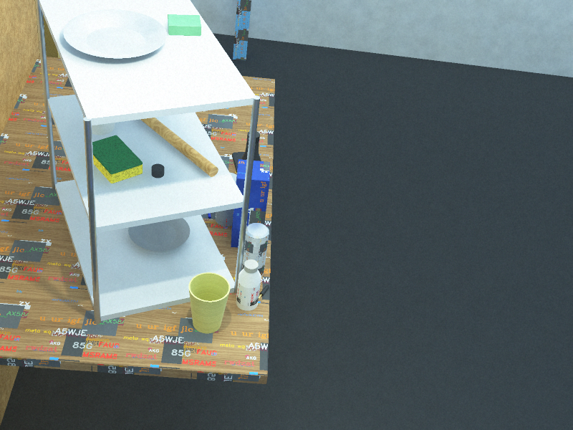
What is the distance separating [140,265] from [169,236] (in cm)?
11.5

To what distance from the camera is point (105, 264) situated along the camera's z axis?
1863 millimetres

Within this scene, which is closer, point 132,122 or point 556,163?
point 132,122

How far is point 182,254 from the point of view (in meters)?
1.92

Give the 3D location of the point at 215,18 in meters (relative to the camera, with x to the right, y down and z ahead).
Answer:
(-0.386, -1.062, 4.456)

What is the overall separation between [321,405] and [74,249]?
111.0 cm

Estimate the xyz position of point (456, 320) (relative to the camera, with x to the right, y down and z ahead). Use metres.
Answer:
(0.626, 0.389, 3.026)

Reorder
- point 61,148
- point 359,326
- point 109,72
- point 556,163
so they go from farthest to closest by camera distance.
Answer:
point 556,163 > point 359,326 > point 61,148 > point 109,72

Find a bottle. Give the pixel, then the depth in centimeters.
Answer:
[248, 286], 177.2 centimeters

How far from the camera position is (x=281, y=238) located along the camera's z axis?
10.727ft

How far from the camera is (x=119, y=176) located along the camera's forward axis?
168.7cm

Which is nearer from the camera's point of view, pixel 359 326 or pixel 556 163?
pixel 359 326

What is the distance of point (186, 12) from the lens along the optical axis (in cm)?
176.6

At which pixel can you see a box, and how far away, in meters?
(184,25), 1.673 meters

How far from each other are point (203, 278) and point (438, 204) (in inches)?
78.76

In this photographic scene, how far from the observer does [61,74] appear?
248.2cm

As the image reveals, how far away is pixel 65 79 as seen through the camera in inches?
96.87

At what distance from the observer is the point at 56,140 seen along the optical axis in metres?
2.22

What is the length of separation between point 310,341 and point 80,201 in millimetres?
1138
